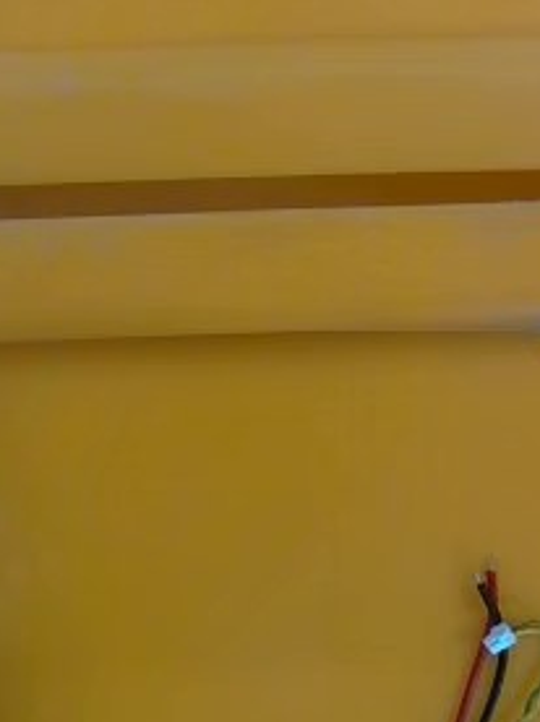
closest to cam between the spot at pixel (173, 397) and the spot at pixel (3, 321)?
the spot at pixel (3, 321)
closest to cam between the spot at pixel (536, 634) and the spot at pixel (74, 295)?
the spot at pixel (74, 295)
How far off is the spot at pixel (1, 676) from whoever took this picture? In centimeters, please. Roughly is fine. Don't use digits.
twenty-one centimetres
